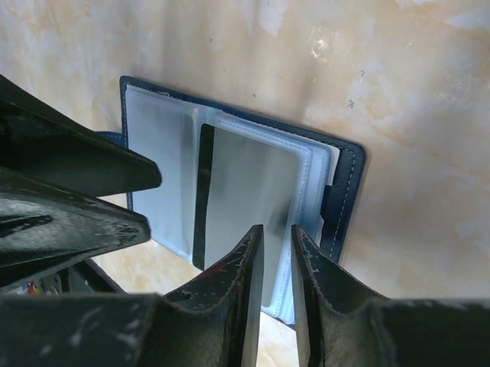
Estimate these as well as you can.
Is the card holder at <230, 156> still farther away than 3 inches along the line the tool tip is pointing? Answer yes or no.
No.

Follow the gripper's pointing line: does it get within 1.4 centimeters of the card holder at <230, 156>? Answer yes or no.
No.

